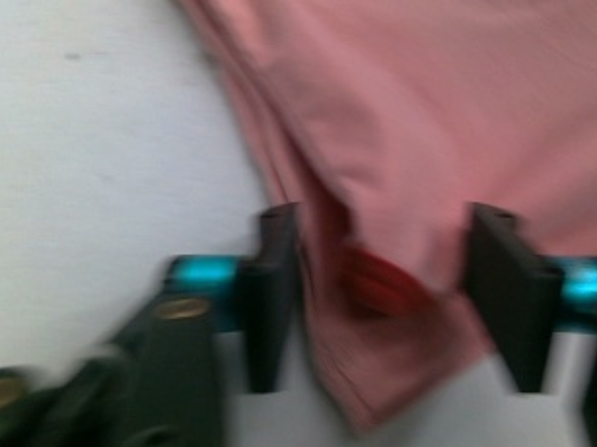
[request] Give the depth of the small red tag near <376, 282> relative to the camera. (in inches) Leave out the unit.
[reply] 3.6
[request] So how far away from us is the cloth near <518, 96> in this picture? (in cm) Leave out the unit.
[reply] 16.5
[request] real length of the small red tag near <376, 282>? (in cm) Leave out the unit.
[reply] 2.2
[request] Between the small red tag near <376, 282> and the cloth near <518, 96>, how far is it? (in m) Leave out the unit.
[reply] 0.115
